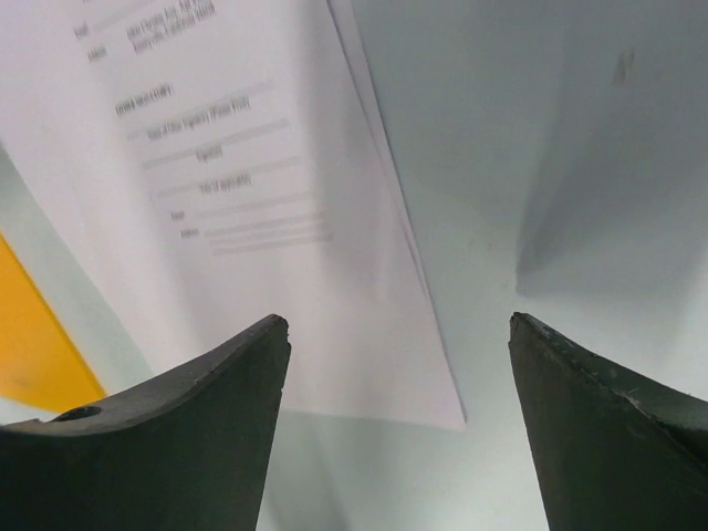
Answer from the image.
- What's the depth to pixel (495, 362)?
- 6.8 in
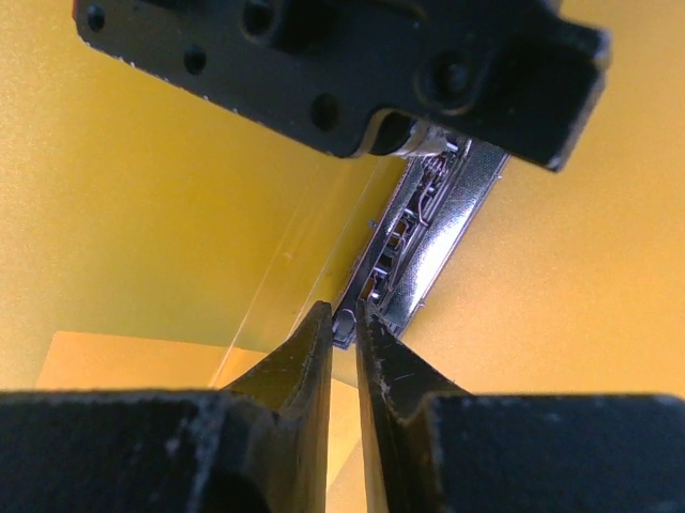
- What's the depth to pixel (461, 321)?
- 6.1 in
